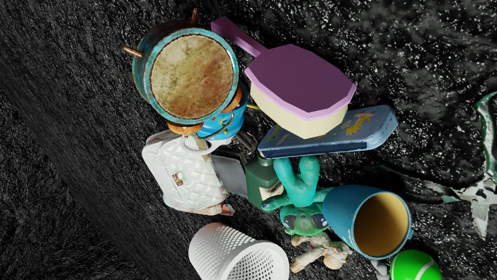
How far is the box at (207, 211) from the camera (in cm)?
92.2
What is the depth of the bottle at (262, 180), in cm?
61.1
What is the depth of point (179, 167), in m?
0.739
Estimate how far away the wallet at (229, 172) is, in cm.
73.0
